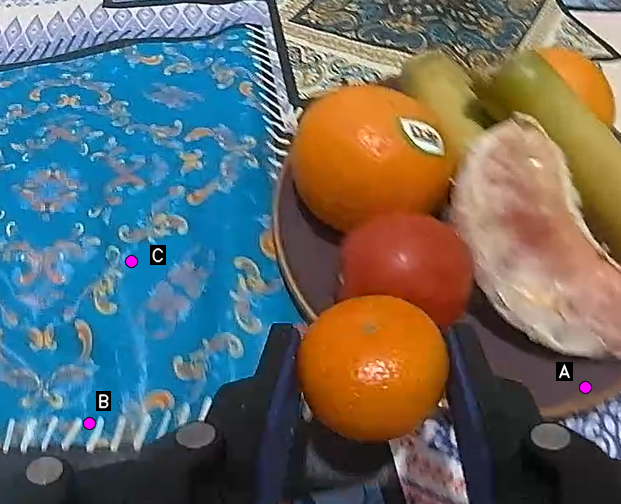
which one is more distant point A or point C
Point C, I'd say.
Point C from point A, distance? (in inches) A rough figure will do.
Looks like 7 inches.
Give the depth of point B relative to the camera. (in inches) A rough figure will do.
Estimated at 7 inches.
